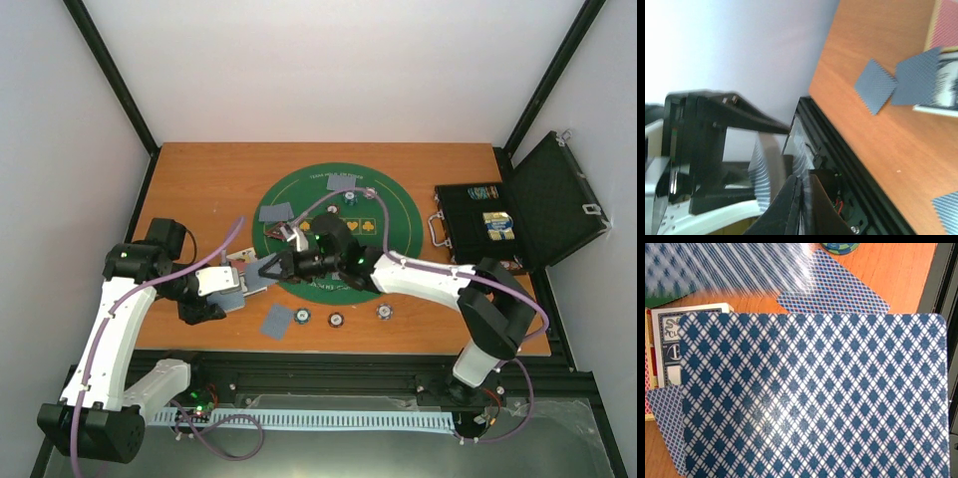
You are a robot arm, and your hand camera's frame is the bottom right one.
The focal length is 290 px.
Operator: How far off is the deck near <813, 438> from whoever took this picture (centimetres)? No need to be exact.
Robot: Roughly 7 cm.
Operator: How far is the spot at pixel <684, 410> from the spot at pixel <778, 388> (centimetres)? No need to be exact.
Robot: Roughly 2 cm.
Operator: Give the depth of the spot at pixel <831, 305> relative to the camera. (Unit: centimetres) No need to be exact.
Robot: Roughly 26 cm.
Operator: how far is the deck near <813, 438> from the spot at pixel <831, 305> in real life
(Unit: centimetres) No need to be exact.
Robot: Roughly 21 cm.
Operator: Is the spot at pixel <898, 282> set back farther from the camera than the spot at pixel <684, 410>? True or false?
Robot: True.
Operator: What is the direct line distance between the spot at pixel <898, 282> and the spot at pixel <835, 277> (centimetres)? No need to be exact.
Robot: Roughly 6 cm.
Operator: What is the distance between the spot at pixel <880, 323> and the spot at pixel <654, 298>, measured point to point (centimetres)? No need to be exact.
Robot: Roughly 26 cm.
